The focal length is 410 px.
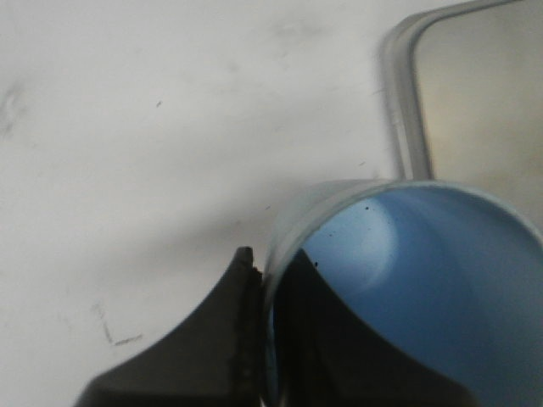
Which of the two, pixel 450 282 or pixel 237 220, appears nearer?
pixel 450 282

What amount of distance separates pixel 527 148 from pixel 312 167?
0.387 feet

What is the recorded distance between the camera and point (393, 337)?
0.168 m

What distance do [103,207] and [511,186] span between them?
9.19 inches

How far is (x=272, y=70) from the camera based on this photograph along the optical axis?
0.255 metres

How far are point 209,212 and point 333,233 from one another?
89 mm

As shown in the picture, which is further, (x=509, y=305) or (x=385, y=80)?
(x=385, y=80)

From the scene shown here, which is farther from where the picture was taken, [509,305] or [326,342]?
[509,305]

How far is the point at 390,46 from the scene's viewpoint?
0.754 feet

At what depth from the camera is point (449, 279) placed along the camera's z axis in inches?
6.42

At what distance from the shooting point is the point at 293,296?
9.3 cm

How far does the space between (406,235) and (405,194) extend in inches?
0.72

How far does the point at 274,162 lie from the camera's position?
258 mm

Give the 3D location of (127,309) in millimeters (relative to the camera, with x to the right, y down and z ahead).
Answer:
(-87, 76, 253)

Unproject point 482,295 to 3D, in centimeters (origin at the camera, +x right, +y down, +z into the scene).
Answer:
(7.5, 4.0, 15.1)

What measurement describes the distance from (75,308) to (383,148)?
0.211 m

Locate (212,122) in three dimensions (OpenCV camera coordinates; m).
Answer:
(-0.036, -0.038, 0.254)

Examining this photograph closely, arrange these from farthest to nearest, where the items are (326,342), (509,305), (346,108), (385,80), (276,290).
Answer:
1. (346,108)
2. (385,80)
3. (509,305)
4. (276,290)
5. (326,342)

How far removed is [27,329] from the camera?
0.248 metres

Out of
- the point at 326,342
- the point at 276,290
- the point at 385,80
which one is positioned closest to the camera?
the point at 326,342

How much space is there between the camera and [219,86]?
253mm

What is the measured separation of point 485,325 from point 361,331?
0.302ft

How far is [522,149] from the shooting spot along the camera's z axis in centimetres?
22.8
